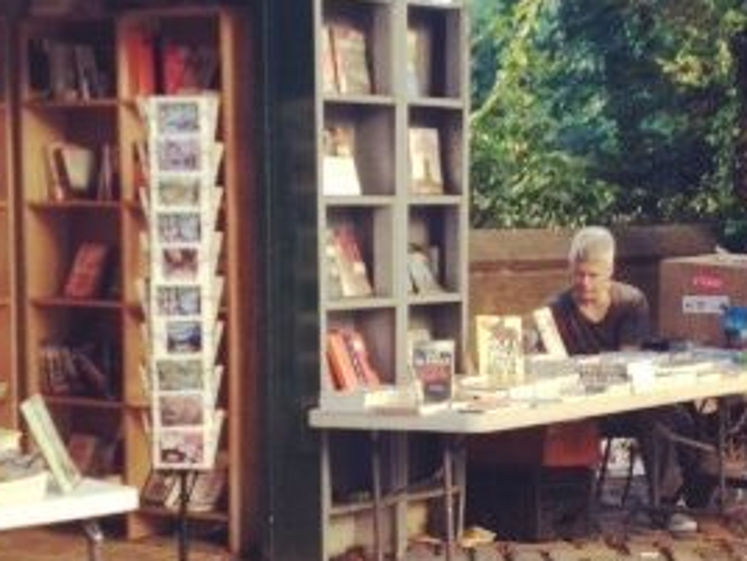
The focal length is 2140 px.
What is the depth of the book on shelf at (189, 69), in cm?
926.6
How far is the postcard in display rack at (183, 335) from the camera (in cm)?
861.7
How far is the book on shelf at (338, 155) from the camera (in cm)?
900.8
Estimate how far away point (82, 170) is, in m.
9.914
